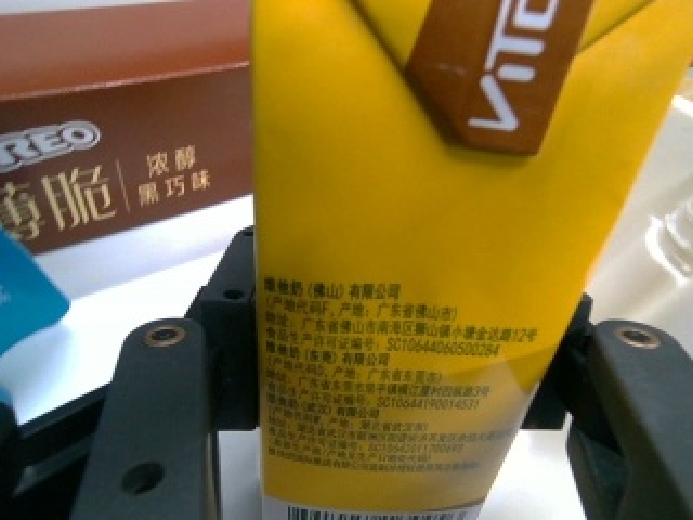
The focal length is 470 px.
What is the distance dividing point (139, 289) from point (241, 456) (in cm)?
6.3

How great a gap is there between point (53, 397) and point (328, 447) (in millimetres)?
87

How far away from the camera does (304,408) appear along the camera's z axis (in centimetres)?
6.7

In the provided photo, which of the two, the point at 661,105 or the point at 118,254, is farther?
the point at 118,254

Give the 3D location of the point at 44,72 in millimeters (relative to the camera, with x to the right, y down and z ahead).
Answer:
(-79, -49, 120)

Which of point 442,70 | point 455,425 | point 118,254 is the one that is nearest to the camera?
point 442,70

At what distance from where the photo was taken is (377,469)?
7.3 centimetres

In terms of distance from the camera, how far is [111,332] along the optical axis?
13.3 centimetres

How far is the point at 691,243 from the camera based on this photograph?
101 millimetres

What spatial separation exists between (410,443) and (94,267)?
120 millimetres

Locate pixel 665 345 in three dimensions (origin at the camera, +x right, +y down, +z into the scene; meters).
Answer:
(0.047, 0.013, 0.069)

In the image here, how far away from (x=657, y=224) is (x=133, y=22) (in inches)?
6.31

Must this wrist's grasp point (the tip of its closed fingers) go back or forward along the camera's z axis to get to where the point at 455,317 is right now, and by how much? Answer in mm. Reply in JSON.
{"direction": "back", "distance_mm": 56}

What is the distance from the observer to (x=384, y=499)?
0.079m

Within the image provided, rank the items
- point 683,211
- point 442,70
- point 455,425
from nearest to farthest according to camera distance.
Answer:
point 442,70
point 455,425
point 683,211

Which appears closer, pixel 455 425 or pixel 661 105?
pixel 661 105

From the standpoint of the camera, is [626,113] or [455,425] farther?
[455,425]

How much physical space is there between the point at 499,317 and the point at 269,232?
29 millimetres

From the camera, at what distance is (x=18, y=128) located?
4.57 inches

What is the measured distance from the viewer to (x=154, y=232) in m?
0.159

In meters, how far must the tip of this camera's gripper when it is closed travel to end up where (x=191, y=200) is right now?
0.087

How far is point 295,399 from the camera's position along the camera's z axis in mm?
66

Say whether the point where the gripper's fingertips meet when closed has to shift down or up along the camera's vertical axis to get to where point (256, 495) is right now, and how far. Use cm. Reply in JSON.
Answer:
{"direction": "down", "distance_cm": 5.0}

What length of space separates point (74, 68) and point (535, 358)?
133mm

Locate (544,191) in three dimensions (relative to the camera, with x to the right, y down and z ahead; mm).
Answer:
(20, -7, 48)

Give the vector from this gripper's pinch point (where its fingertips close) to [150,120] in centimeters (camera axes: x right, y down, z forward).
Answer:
(-6.6, -4.7, 2.2)

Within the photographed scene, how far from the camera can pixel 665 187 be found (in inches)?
4.41
